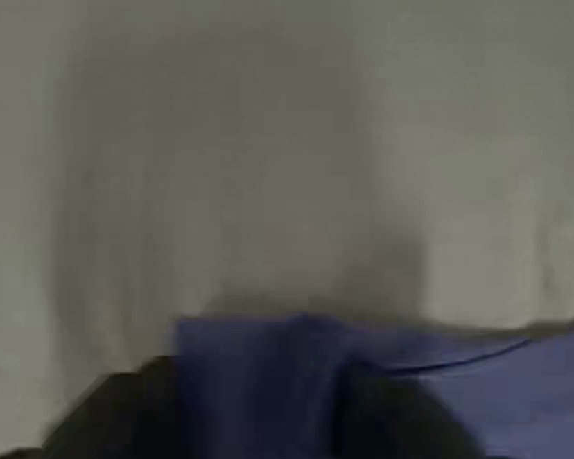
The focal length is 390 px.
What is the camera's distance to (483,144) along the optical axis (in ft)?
0.405

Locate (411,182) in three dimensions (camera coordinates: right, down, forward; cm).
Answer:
(3.9, -1.4, 11.9)

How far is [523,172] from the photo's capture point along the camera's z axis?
0.123 metres

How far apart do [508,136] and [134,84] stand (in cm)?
13.1

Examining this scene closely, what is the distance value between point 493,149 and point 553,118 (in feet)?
0.122

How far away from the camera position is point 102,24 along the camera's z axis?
11.8 centimetres

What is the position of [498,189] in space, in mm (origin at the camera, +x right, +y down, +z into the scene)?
(72, -13, 121)

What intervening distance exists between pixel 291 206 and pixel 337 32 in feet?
0.210

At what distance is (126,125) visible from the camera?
0.383 feet

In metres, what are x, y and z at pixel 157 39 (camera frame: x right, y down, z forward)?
(-0.044, -0.064, 0.119)

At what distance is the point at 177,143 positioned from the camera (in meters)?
0.118

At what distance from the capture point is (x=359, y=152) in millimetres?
119

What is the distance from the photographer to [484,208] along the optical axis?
120 millimetres

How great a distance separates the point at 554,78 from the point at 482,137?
5.5 centimetres

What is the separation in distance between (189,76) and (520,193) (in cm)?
12.0

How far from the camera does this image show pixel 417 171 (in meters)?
0.120

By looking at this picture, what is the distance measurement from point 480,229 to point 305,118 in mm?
67

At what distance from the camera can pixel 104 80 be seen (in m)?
0.116
